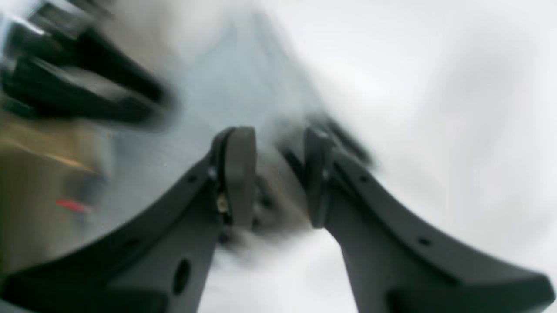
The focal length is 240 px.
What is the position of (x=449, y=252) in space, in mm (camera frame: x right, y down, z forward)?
(36, 20, 50)

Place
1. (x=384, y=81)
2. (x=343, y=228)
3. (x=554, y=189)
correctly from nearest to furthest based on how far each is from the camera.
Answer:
(x=343, y=228), (x=554, y=189), (x=384, y=81)

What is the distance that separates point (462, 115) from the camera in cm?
14.2

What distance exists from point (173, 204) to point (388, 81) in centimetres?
16.1

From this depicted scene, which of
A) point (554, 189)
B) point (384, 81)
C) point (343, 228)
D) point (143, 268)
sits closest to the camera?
point (143, 268)

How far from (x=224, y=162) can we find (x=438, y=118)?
13.6cm

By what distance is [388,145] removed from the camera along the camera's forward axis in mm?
156

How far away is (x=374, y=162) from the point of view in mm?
157

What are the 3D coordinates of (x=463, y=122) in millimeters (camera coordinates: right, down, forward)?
(110, -20, 141)

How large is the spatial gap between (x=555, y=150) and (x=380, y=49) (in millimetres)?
117

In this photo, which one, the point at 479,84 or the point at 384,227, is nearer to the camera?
the point at 384,227

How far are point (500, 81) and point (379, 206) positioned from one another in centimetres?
13.9

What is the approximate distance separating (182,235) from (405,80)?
16.7cm

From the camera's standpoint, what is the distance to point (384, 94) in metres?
0.167

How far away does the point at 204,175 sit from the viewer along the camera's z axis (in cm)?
8.4

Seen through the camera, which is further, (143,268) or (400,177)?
(400,177)

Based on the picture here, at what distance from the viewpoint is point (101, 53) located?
16.7 cm

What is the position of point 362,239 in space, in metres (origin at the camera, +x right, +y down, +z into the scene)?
(0.024, 0.024, 0.069)

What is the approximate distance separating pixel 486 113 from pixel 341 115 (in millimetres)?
84

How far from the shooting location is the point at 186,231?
6.8 centimetres

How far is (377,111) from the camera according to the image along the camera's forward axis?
0.165 metres

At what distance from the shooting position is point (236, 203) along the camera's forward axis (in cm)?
9.1

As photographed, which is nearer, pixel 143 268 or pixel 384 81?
pixel 143 268
